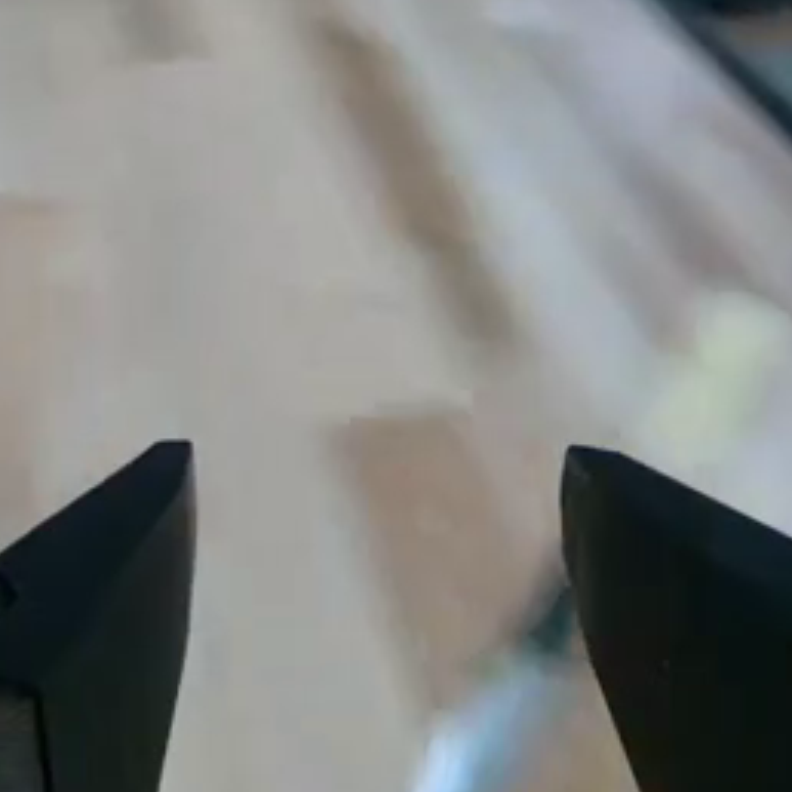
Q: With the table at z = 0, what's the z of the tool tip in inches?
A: 6.3
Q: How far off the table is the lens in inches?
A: 9.9
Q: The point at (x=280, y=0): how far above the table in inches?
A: 0.0
